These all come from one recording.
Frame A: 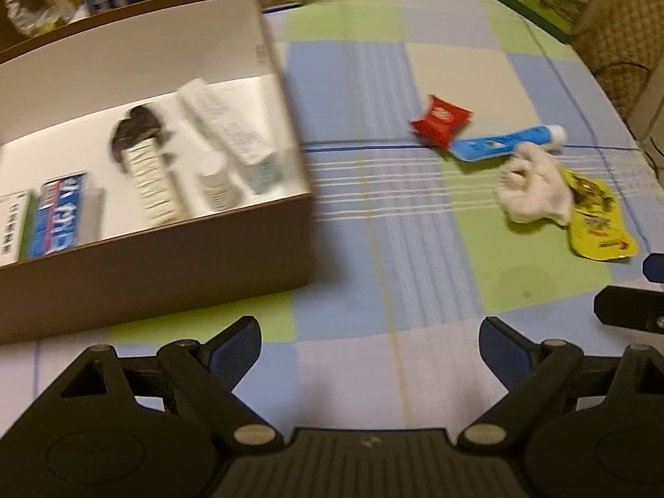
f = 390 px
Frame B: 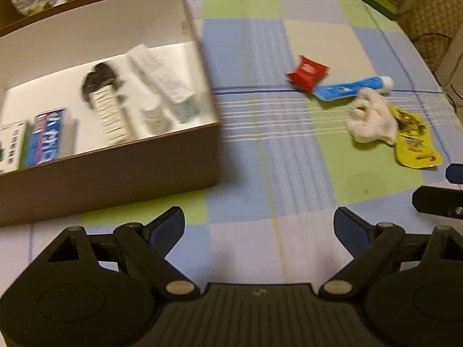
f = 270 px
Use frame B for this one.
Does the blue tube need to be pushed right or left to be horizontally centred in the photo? left
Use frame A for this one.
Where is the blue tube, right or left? right
